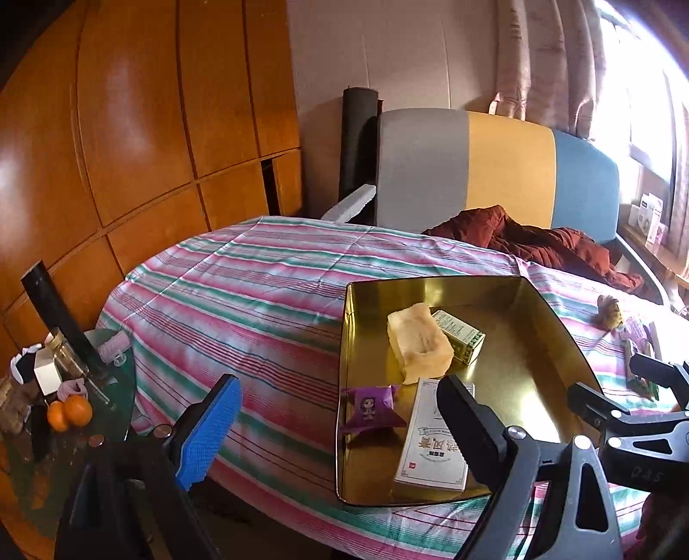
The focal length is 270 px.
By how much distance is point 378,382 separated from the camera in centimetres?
28.3

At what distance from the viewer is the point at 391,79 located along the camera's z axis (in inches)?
36.65

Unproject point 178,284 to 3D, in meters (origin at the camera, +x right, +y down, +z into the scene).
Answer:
(-0.351, -0.035, 0.504)

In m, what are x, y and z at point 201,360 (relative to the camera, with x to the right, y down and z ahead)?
(-0.191, 0.083, 0.327)

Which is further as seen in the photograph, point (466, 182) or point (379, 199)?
point (379, 199)

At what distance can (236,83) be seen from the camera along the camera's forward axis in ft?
2.45

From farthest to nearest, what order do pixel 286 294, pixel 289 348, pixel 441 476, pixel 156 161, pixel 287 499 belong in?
pixel 156 161 > pixel 286 294 > pixel 289 348 > pixel 287 499 > pixel 441 476

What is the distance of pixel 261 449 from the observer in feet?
0.74

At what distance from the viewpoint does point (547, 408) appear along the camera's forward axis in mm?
213

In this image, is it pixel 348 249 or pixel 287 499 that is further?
pixel 348 249

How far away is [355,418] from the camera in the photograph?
0.715 ft

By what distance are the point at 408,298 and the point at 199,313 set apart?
344 millimetres

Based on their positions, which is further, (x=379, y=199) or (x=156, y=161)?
(x=379, y=199)

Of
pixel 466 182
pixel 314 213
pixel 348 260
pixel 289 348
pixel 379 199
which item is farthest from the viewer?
pixel 314 213

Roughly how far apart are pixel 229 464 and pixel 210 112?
1049 mm

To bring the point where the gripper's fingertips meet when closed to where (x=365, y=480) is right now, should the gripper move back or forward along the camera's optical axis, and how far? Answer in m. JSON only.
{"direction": "forward", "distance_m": 0.067}

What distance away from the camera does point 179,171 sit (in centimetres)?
68.3

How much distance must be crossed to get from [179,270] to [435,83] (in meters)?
1.30

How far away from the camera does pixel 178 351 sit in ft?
1.12

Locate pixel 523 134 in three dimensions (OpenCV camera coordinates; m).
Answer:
(0.719, -0.646, 0.684)

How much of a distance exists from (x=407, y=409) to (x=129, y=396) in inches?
14.73

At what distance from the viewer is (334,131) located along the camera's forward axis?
1.19m

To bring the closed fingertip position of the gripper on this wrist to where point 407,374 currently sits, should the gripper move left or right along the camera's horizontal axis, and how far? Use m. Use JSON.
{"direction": "right", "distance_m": 0.071}

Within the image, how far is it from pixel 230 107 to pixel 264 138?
0.845ft

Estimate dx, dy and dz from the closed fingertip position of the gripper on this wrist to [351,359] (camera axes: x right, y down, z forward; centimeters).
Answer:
(1.6, 3.6, 18.5)

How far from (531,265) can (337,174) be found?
3.731 ft

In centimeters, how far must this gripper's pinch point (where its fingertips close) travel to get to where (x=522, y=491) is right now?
10.2
